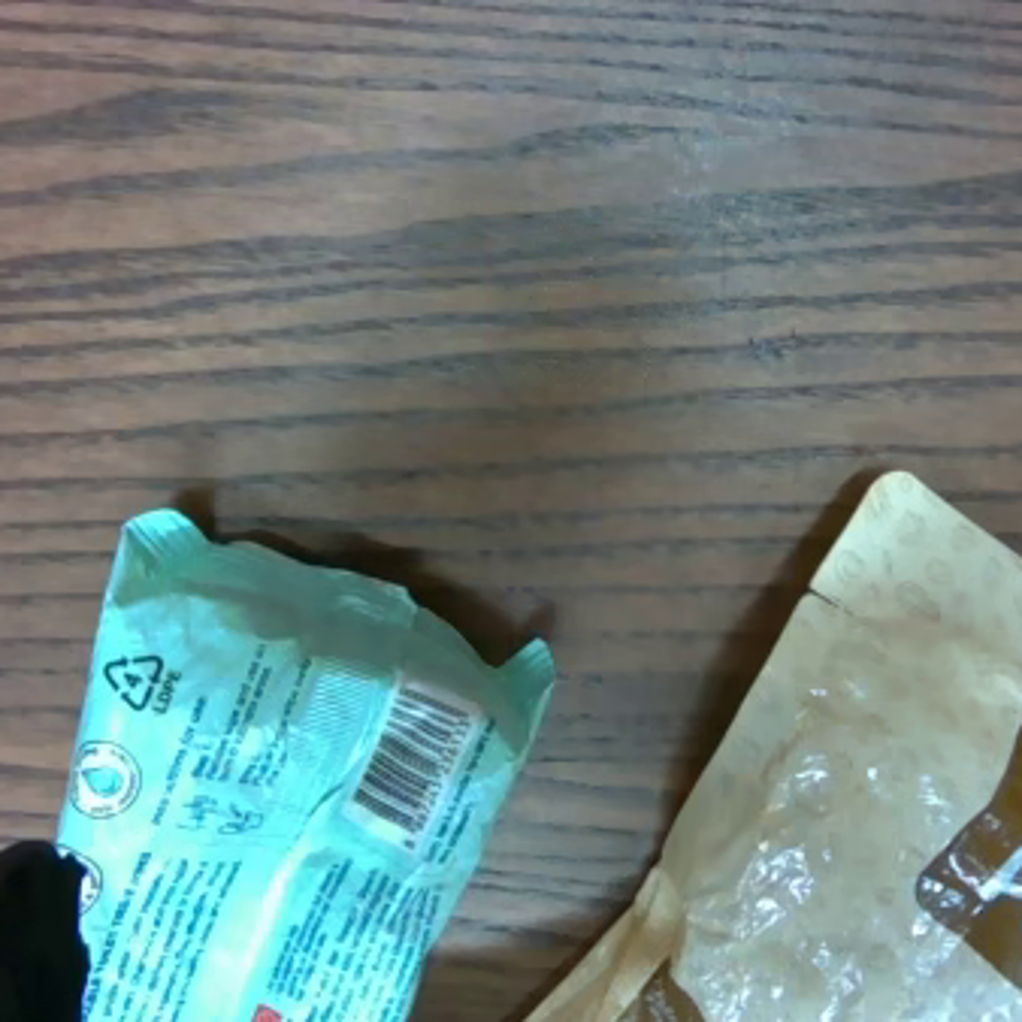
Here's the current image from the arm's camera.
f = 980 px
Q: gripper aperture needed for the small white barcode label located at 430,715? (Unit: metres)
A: 0.014 metres.
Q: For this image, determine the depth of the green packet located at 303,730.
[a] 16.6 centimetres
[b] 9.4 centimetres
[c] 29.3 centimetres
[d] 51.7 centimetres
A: a
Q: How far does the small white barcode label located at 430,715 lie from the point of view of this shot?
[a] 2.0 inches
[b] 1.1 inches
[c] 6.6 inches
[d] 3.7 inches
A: c
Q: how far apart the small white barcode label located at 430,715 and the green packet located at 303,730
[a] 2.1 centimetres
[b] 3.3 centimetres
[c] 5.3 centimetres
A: a
